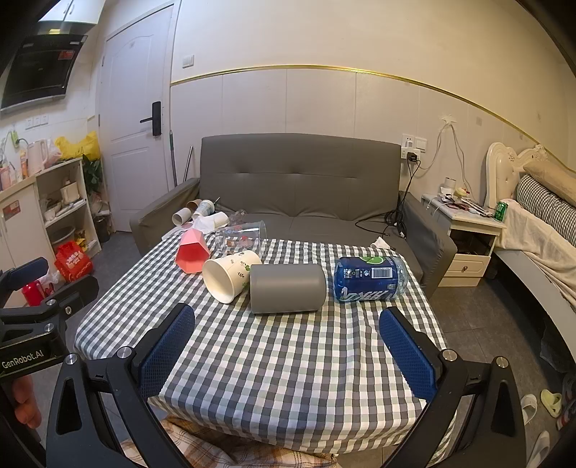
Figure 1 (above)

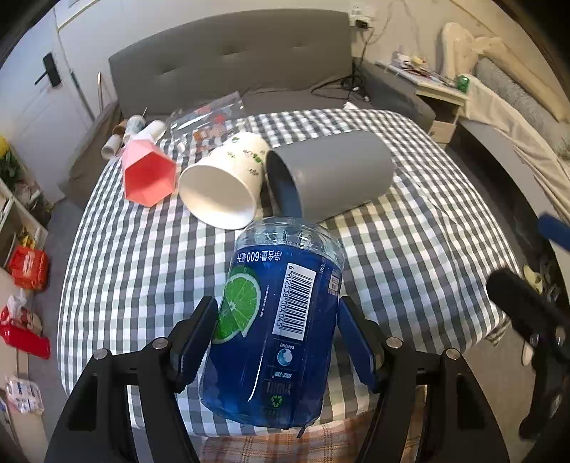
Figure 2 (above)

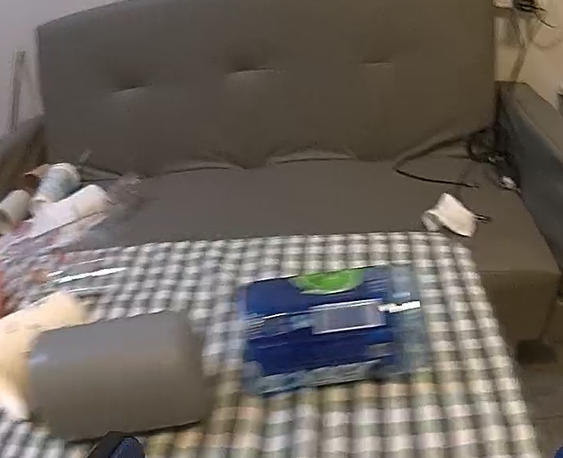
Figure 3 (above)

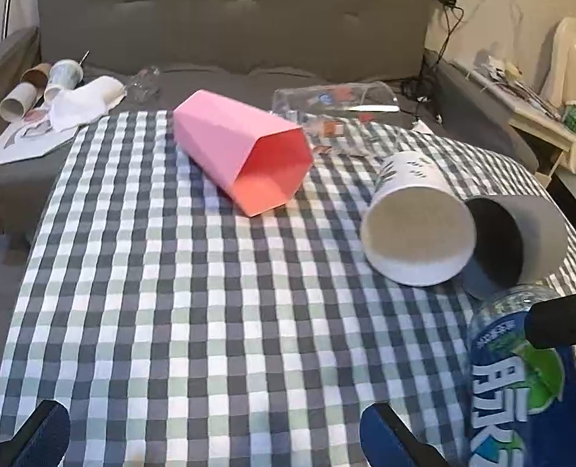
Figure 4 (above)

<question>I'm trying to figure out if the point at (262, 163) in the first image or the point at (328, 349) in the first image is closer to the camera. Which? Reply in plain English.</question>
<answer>Of the point at (262, 163) in the first image and the point at (328, 349) in the first image, nearest the camera position is the point at (328, 349) in the first image.</answer>
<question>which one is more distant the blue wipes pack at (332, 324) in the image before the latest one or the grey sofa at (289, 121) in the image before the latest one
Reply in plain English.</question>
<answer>When the blue wipes pack at (332, 324) in the image before the latest one and the grey sofa at (289, 121) in the image before the latest one are compared by camera distance, the farther is the grey sofa.</answer>
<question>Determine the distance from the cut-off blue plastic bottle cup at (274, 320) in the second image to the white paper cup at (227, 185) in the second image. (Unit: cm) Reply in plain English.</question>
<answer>The Euclidean distance from the cut-off blue plastic bottle cup at (274, 320) in the second image to the white paper cup at (227, 185) in the second image measures 11.3 cm.</answer>
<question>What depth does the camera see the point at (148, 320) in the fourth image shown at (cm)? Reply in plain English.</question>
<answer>Measured from the camera, the point at (148, 320) in the fourth image shown is 17.3 cm away.</answer>
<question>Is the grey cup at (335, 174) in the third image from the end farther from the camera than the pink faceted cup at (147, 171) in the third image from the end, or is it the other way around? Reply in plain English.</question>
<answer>Of the grey cup at (335, 174) in the third image from the end and the pink faceted cup at (147, 171) in the third image from the end, the camera is farther from the pink faceted cup.</answer>
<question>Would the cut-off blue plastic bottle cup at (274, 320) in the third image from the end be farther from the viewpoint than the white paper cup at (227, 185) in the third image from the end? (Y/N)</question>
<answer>N.</answer>
